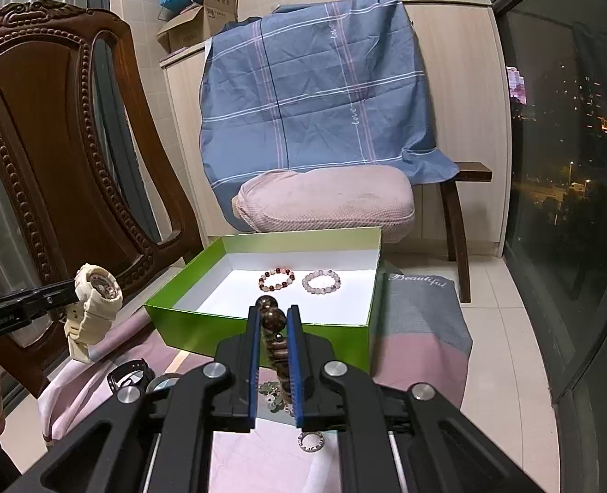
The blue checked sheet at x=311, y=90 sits 985mm from the camera.
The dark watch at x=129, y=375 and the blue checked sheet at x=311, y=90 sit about 1072mm from each other.
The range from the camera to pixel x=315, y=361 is 83mm.
